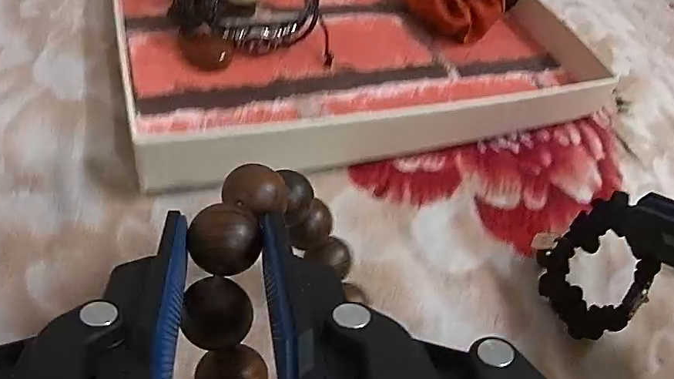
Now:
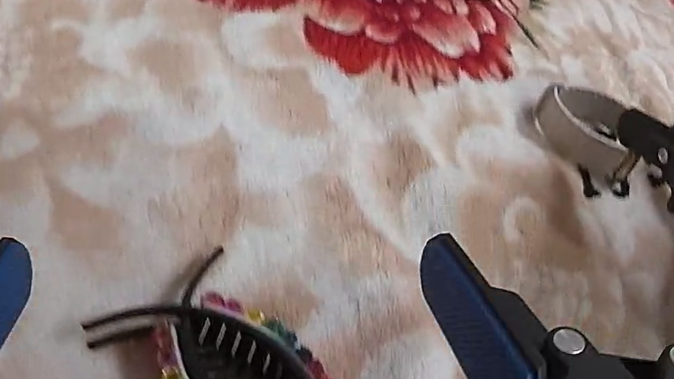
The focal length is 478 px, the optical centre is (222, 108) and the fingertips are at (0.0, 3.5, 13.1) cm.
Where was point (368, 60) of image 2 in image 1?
[535, 233]
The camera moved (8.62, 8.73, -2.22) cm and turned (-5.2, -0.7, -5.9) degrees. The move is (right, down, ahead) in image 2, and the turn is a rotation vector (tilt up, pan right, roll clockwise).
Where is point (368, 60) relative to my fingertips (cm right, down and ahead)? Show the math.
In image 1: (535, 233)
Lens distortion: too large to triangulate
Depth by eye ~ 22.9 cm
Right of the camera ~ 7.2 cm
Down from the camera ~ -2.4 cm
Offset = (right, down, depth) - fingertips = (7.2, -2.4, 22.9) - (0.0, 3.5, 13.1) = (7.2, -5.9, 9.8) cm
If I closed now, would that point be between the fingertips? no
